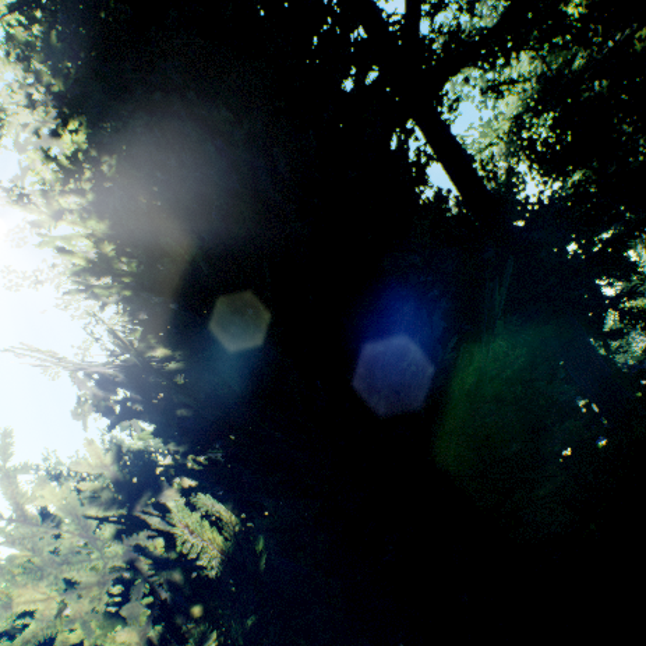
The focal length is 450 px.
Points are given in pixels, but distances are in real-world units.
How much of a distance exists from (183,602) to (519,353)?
561 cm

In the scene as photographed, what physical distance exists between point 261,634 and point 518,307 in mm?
4815

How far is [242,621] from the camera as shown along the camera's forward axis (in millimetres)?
2394

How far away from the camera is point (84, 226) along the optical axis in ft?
23.1

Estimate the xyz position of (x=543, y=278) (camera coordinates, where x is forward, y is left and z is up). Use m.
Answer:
(5.61, -2.68, 0.53)

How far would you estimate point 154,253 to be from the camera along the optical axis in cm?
627

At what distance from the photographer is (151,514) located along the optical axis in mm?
4541

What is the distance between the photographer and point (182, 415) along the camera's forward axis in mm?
6537

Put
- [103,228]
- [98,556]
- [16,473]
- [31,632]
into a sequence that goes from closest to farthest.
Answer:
1. [16,473]
2. [98,556]
3. [31,632]
4. [103,228]

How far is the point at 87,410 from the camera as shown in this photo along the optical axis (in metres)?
7.91

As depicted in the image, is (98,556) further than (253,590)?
Yes

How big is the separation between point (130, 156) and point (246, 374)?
3.57 meters

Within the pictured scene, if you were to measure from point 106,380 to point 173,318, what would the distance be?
193 cm

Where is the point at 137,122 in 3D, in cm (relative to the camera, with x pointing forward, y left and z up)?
(664, 275, 296)

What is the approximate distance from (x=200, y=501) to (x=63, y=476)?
4120 centimetres

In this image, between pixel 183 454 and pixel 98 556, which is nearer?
pixel 98 556

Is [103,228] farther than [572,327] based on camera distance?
Yes

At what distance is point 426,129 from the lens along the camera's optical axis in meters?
6.25

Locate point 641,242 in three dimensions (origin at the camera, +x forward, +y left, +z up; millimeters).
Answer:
(35010, -23884, 6018)

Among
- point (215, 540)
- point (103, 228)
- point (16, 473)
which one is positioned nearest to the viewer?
point (215, 540)

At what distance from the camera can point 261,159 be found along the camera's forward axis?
6.04 meters

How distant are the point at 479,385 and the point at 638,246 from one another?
4040 centimetres

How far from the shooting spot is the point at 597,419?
789 centimetres
